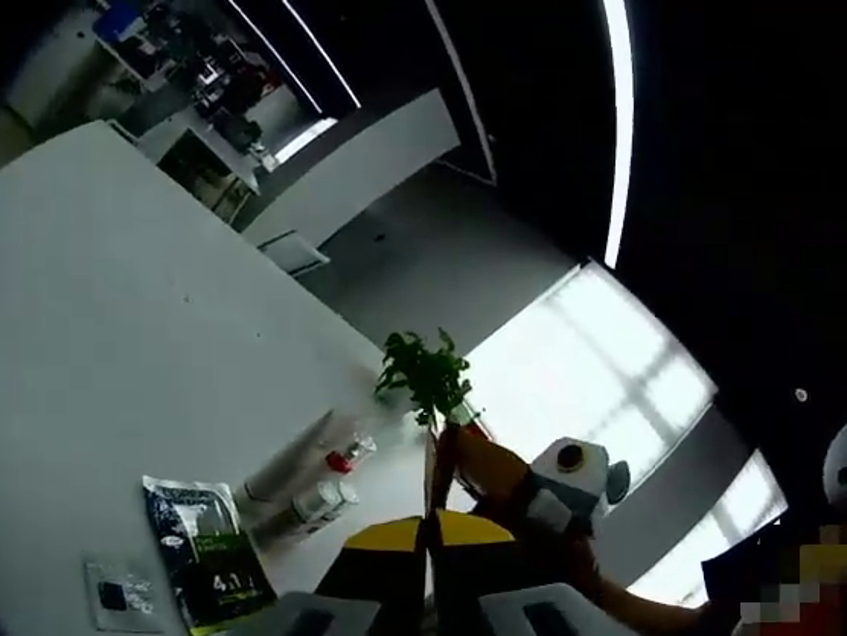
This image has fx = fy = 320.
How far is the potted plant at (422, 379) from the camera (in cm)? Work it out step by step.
Physical span ~ 33.1 cm
Opposite edges: (420, 337), (425, 424)
Span in the image = sqrt((425 - 420)**2 + (424 - 337)**2) = 87 px
Depth = focal length * physical span / span in the image = 320 * 33.1 / 87 = 121.7 cm
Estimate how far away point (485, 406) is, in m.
2.648
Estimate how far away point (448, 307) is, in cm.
297.2
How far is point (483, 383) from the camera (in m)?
2.707
